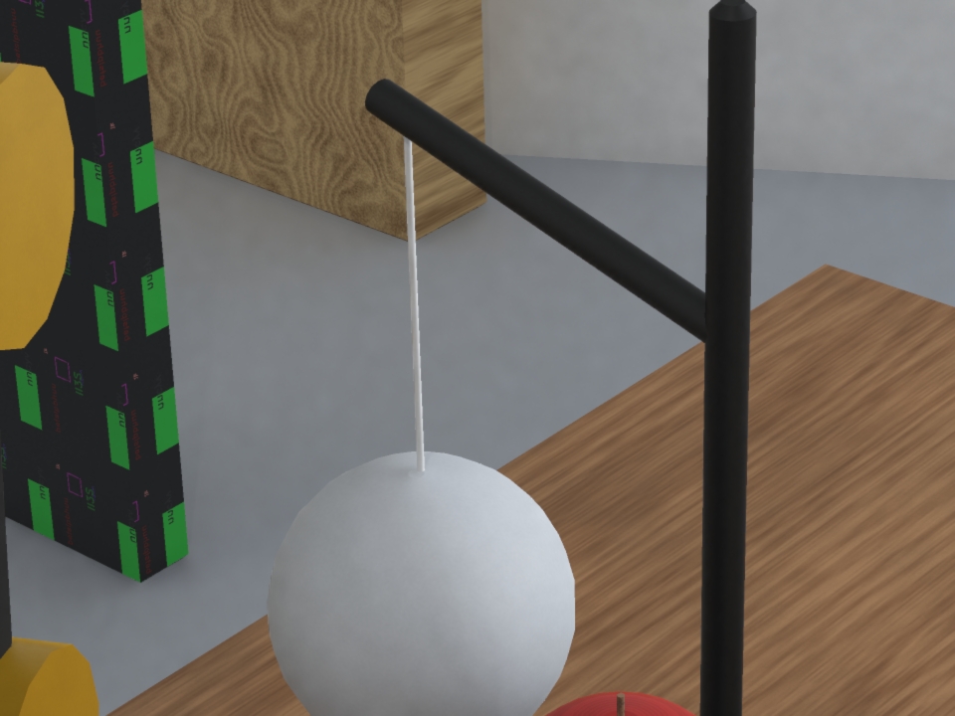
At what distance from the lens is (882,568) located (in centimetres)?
115.7

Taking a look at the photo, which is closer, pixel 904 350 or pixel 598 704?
pixel 598 704

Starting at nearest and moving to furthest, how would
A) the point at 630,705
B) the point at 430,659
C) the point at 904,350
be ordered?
the point at 430,659, the point at 630,705, the point at 904,350

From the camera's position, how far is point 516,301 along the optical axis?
2989 mm

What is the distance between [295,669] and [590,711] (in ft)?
1.096

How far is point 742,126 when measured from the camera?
519 mm

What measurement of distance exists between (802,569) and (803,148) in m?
2.102

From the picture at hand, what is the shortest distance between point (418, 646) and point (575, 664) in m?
0.499

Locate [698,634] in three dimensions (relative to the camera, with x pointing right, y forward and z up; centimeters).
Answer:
(8.3, 112.0, -10.4)

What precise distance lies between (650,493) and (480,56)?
6.320 feet

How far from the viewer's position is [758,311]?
4.414ft

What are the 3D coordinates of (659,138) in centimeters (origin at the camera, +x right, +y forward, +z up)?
(19.8, 325.2, 23.9)

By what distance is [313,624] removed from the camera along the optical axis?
0.620m

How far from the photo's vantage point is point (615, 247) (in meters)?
0.555

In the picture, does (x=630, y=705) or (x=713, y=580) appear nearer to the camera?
(x=713, y=580)

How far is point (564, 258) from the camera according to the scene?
307.1 centimetres

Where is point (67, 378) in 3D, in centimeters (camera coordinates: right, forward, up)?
(-34.4, 250.1, -1.7)

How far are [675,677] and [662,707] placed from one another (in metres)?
0.144

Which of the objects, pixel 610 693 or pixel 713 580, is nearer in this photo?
pixel 713 580

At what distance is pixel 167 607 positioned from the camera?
8.265 ft

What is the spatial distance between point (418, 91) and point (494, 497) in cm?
242.9

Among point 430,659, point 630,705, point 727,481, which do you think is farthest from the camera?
point 630,705

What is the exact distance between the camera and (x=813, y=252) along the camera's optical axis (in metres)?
3.069
